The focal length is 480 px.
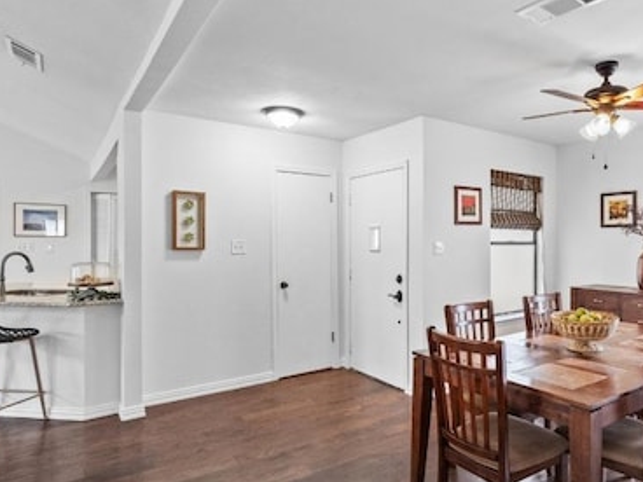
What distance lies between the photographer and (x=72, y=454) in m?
3.27

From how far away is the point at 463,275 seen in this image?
166 inches

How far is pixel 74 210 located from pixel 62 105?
245 cm

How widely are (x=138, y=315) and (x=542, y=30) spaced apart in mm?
3421

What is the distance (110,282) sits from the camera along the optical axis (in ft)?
14.7

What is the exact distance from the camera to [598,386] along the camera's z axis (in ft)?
6.01

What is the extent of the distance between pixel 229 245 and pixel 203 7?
2.49 metres

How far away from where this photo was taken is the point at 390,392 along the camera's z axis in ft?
13.7

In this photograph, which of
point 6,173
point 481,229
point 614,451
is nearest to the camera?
point 614,451

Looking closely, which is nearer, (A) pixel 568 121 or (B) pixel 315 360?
(A) pixel 568 121

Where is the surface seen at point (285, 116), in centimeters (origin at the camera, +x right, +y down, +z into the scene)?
(-25, -99, 390)

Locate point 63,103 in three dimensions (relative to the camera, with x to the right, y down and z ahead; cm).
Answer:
(-220, -121, 465)

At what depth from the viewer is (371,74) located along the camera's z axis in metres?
3.09

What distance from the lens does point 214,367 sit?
4362mm

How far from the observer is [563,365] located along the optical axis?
2172 millimetres

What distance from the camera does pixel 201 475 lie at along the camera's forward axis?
287cm

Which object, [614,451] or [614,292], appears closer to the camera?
[614,451]

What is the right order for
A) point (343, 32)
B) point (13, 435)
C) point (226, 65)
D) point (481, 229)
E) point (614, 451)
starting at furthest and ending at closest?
point (481, 229) > point (13, 435) > point (226, 65) > point (343, 32) > point (614, 451)

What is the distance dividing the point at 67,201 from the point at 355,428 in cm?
522

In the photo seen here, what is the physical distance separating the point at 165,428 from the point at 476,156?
3.39 metres

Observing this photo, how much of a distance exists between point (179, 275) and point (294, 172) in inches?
56.0

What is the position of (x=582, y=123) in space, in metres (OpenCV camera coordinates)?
(2.36, -1.06, 3.96)

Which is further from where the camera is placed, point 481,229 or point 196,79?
point 481,229
